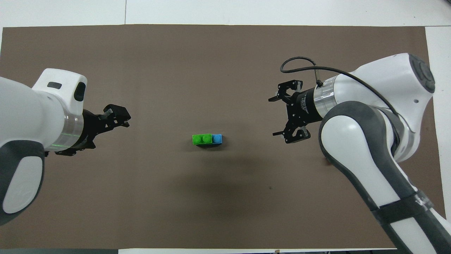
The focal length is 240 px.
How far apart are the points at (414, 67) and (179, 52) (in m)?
0.723
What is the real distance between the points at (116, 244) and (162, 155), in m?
0.330
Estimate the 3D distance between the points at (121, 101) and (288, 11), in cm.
70.0
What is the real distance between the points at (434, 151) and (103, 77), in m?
1.210
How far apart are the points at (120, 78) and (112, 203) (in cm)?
43.8
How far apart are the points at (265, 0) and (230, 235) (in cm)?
86.2
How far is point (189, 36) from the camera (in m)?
0.893
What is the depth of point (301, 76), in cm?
87.8
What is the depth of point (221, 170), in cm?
84.2
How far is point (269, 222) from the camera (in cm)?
81.8
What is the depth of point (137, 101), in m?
0.873
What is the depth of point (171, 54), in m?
0.894
